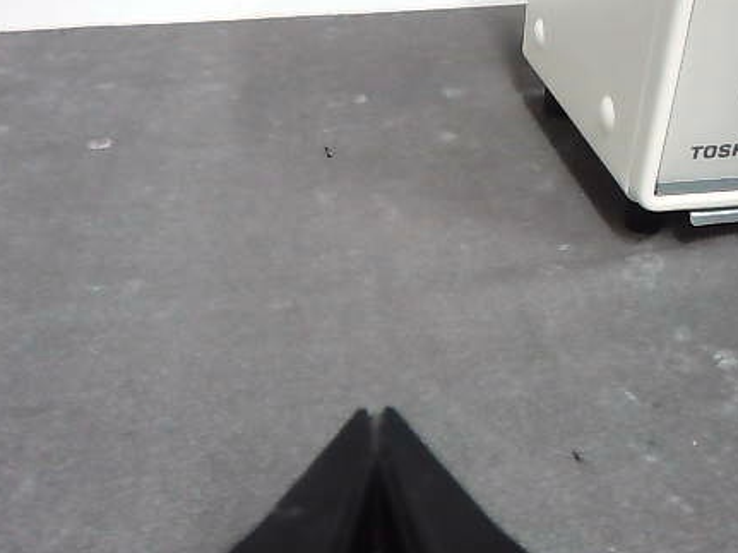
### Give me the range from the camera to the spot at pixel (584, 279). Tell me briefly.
Depth: 360 mm.

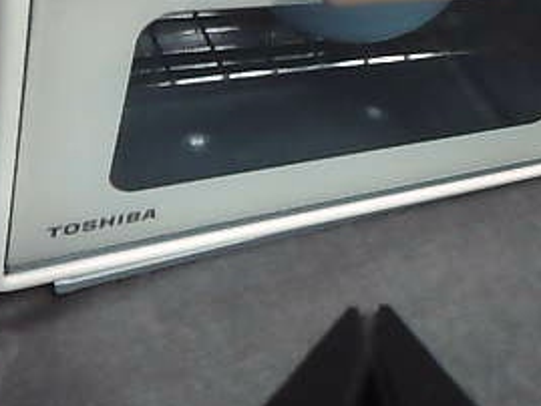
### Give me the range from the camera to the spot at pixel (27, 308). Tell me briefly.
Depth: 393 mm.

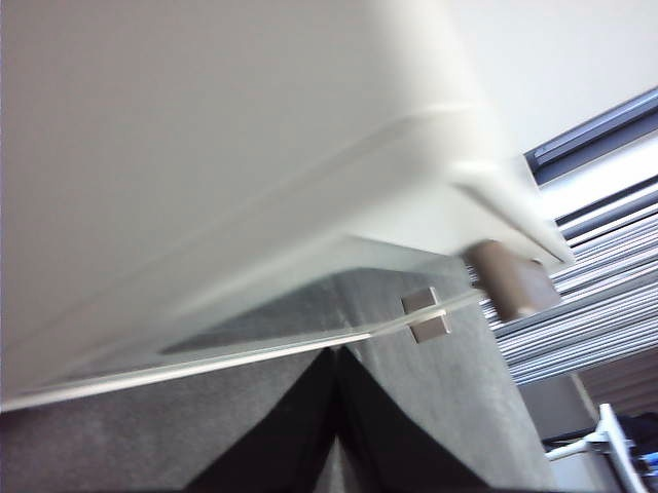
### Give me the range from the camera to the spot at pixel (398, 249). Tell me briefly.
Depth: 126 mm.

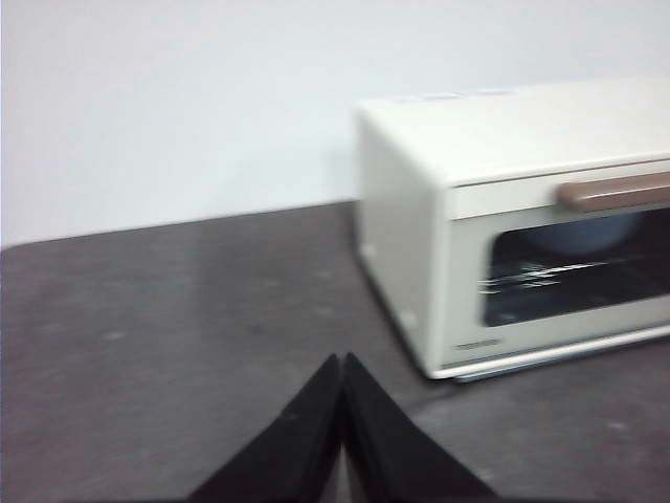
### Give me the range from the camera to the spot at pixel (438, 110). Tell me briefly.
Depth: 440 mm.

